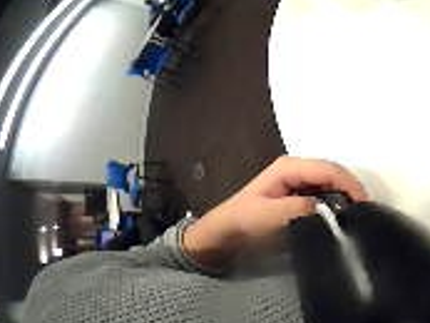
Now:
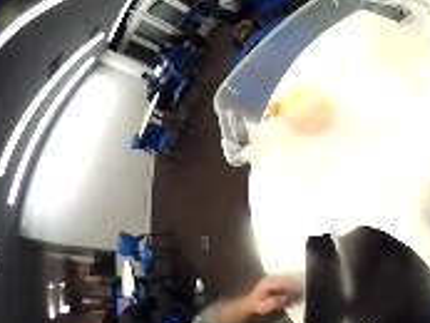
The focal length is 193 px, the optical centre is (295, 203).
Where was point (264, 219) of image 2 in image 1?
[291, 64]
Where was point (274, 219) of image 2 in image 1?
[310, 60]
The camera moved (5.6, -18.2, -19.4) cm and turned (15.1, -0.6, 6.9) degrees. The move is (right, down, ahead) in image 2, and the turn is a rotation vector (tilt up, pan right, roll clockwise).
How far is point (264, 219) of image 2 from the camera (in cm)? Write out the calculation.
Same point in image 1: (291, 64)
Lens distortion: too large to triangulate
Depth by eye ≈ 49.8 cm
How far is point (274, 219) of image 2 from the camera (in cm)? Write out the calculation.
Same point in image 1: (310, 60)
Lens distortion: too large to triangulate
Depth by eye ≈ 47.9 cm
